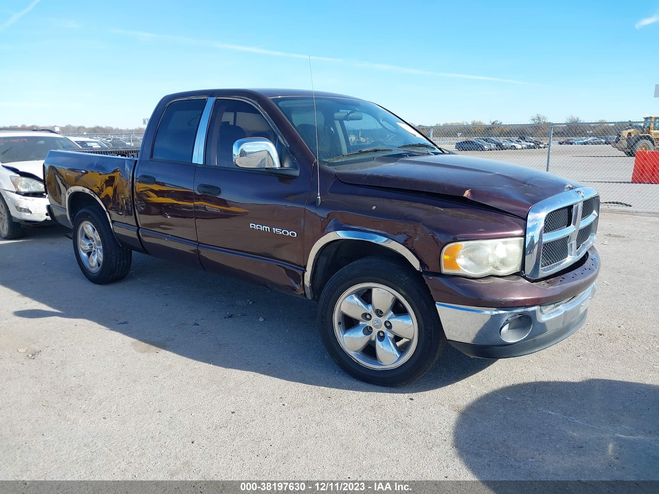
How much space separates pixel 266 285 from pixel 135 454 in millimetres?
1599

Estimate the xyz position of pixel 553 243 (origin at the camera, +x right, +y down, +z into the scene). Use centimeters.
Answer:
(136, -2, 312)

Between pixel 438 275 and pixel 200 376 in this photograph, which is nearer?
pixel 438 275

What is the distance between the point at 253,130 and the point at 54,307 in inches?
108

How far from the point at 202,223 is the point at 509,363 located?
2.64 meters

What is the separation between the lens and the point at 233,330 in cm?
437

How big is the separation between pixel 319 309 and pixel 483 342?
43.9 inches

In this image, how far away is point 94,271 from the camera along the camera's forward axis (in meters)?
5.63

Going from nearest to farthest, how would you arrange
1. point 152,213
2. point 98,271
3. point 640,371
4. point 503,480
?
point 503,480, point 640,371, point 152,213, point 98,271

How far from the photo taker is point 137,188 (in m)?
4.79

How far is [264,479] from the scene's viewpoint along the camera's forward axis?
100 inches

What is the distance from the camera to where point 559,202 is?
3.10 meters

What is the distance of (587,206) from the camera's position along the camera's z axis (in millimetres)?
3547

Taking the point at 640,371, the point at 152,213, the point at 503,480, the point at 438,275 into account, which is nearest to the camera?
the point at 503,480

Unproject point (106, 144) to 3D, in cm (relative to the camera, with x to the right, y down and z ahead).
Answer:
(-741, -340, 1706)

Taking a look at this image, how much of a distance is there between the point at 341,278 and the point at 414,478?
4.25ft

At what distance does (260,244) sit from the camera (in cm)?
389

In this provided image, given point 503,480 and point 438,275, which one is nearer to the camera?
point 503,480

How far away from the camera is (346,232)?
3.31 m

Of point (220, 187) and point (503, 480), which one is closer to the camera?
point (503, 480)

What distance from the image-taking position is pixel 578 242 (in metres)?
3.45

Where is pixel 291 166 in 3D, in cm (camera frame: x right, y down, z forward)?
(-27, -57, 368)

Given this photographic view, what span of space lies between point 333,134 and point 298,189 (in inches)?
26.1
